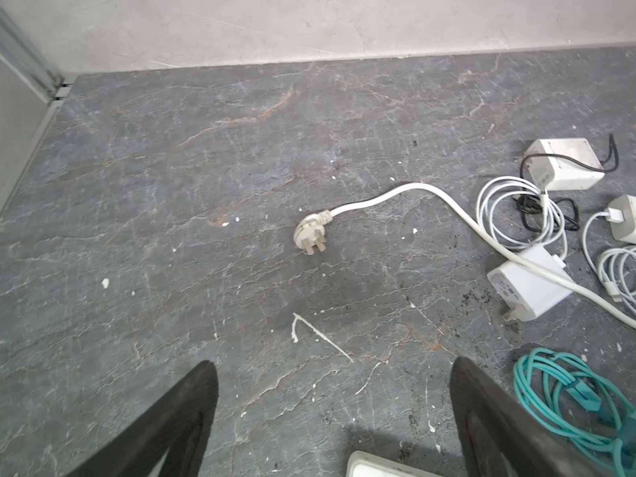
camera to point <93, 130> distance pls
38.8 centimeters, roughly.
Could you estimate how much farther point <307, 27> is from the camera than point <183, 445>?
Something like 32.4 centimeters.
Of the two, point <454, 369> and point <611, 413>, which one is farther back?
I think point <611, 413>.
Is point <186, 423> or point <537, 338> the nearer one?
Point <186, 423> is closest.
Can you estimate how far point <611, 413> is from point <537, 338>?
I'd say 6.7 centimeters.
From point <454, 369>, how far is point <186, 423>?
Best guess: 8.6 centimeters.
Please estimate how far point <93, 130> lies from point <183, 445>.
roughly 45.4 centimeters
